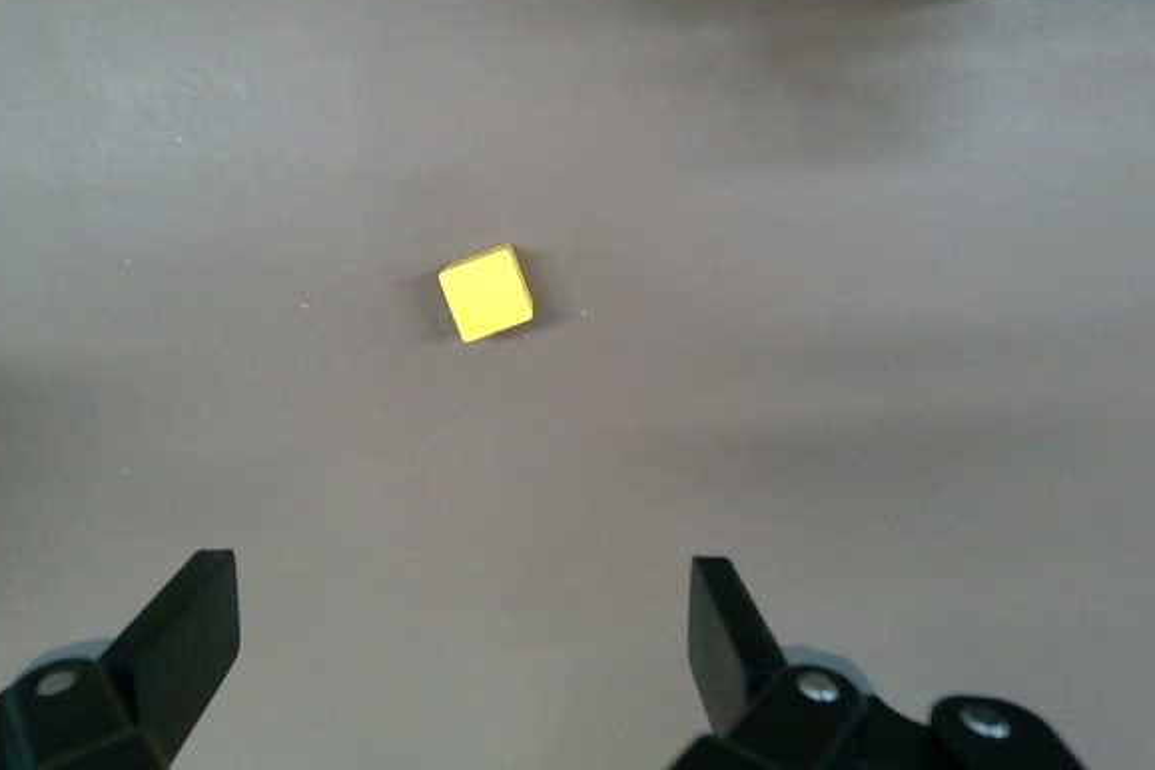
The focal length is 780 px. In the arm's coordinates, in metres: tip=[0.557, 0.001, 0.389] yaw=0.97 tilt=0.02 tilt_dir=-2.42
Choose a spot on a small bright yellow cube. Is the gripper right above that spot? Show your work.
Small bright yellow cube: at (487, 296)
Going straight down, the gripper lands at: (512, 329)
Error right in the picture ≈ -0.016 m
Error up in the picture ≈ 0.021 m
Picture right, in the arm's axes = (cos(yaw), sin(yaw)) = (cos(0.97), sin(0.97)) = (0.565, 0.825)
Picture up, in the arm's axes = (-sin(yaw), cos(yaw)) = (-0.825, 0.565)
Move = error right × picture right + error up × picture up = -0.016 × (0.565, 0.825) + 0.021 × (-0.825, 0.565) = (-0.026, -0.001) m
Goal = tip + move = (0.557, 0.001) + (-0.026, -0.001) = (0.531, 0.000) m
Length of the move = √((-0.026)² + (-0.001)²) = 0.026 m
Lined up (within 0.02 m)? 0.026 ≥ 0.02, so no
